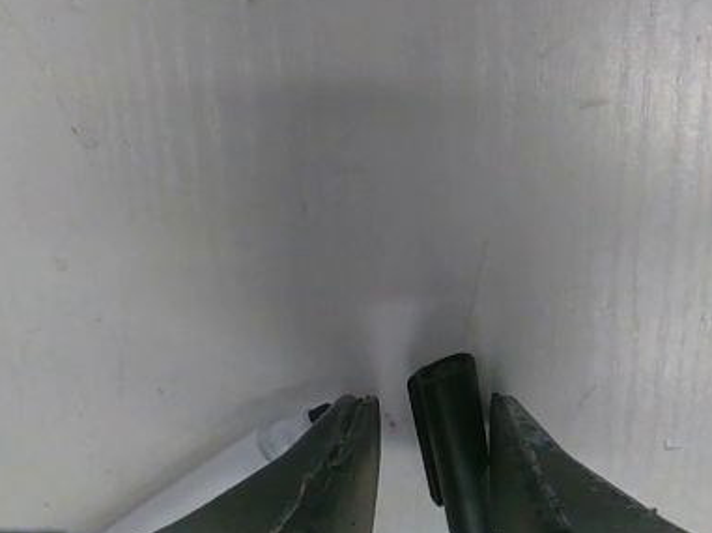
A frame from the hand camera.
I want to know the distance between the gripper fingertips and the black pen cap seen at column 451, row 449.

0.009m

